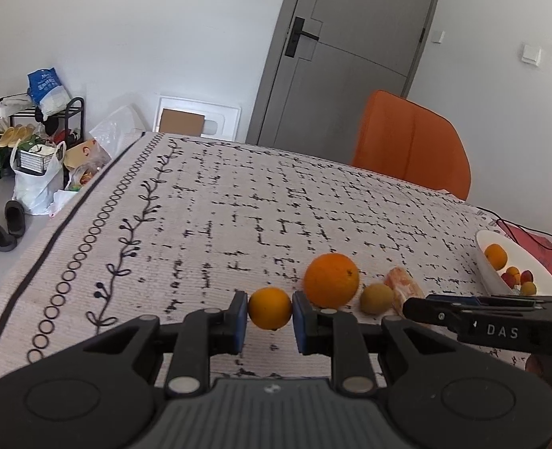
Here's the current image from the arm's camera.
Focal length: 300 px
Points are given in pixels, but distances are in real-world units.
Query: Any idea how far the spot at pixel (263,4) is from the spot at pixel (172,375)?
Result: I'd say 1.68 m.
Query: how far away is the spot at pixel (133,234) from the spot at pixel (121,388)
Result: approx 0.19 m
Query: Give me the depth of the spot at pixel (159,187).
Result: Depth: 0.29 m.
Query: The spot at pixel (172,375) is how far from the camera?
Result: 0.06 m, roughly.
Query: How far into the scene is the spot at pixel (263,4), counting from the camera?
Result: Depth: 1.25 m.
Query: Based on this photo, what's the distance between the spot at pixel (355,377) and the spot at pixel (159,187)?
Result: Around 0.28 m.
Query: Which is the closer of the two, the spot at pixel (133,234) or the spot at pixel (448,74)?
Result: It looks like the spot at pixel (133,234) is nearer.
